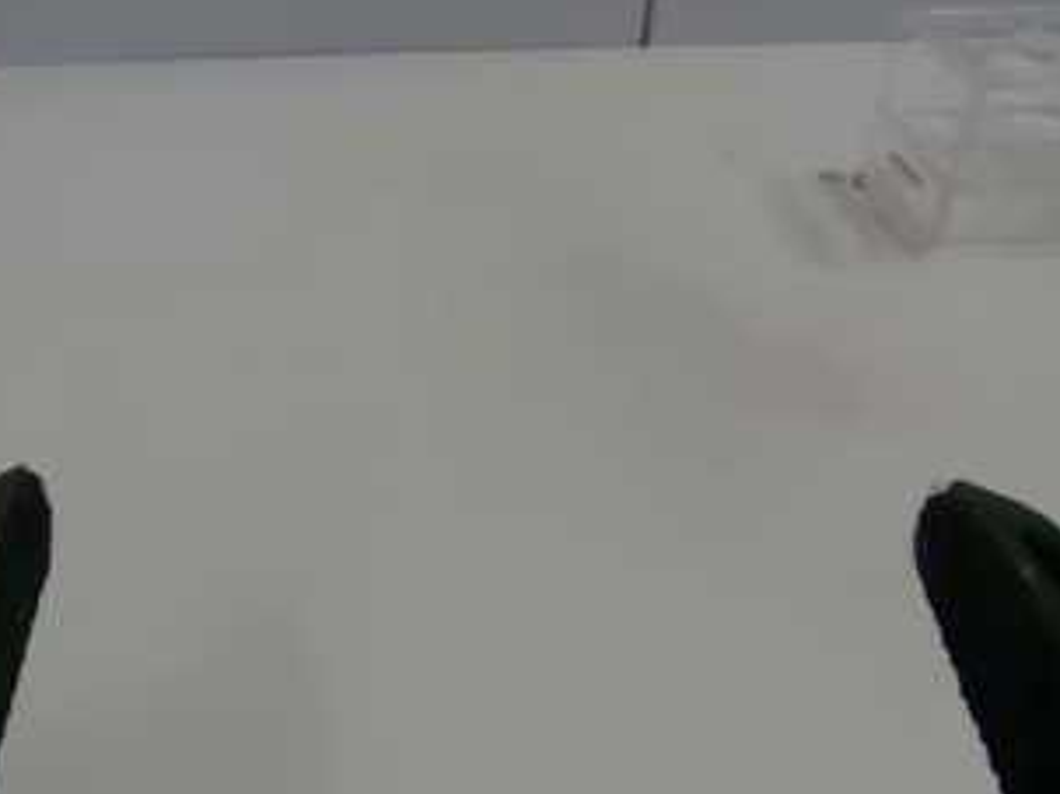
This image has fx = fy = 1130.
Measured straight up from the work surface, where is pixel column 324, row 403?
It's 0.000 metres up.
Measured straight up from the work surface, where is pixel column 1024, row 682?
It's 0.152 metres up.
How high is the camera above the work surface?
The camera is at 0.227 metres.
